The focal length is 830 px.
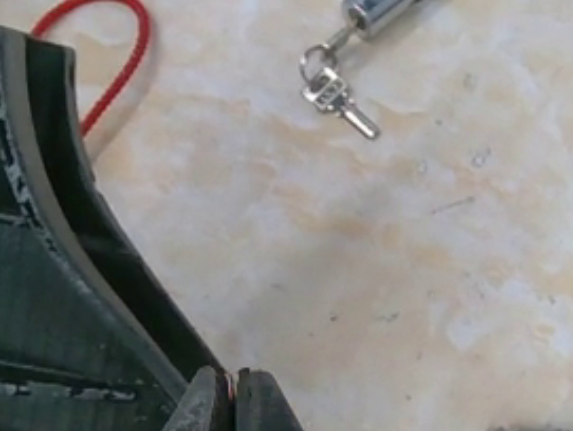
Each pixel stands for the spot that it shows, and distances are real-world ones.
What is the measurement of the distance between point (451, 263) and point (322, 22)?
0.439ft

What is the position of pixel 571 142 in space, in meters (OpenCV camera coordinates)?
(0.120, -0.030, 0.356)

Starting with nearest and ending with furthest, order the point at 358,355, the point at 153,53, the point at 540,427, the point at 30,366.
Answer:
the point at 30,366 → the point at 540,427 → the point at 358,355 → the point at 153,53

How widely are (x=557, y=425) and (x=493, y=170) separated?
10.9 centimetres

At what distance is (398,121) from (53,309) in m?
0.226

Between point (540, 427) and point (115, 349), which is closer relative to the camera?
point (115, 349)

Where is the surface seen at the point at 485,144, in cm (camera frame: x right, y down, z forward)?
(8.5, -3.0, 36.1)

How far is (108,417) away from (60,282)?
3.3 cm

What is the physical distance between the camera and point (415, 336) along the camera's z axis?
1.086 feet

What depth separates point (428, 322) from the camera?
333 mm

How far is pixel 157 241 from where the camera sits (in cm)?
36.3

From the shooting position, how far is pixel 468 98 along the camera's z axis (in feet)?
1.219

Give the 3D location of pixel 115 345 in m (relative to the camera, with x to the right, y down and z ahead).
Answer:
(-0.039, 0.029, 0.184)

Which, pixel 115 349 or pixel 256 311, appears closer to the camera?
pixel 115 349

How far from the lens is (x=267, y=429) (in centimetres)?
10.8

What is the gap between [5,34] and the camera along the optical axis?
0.164 meters

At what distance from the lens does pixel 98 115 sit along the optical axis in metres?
0.383

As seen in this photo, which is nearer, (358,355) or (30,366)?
(30,366)

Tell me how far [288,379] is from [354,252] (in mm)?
60

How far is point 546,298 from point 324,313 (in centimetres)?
8.9

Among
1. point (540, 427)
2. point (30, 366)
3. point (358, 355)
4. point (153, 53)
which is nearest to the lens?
point (30, 366)

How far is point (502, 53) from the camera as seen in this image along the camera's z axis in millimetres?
378

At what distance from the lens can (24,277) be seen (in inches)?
6.95
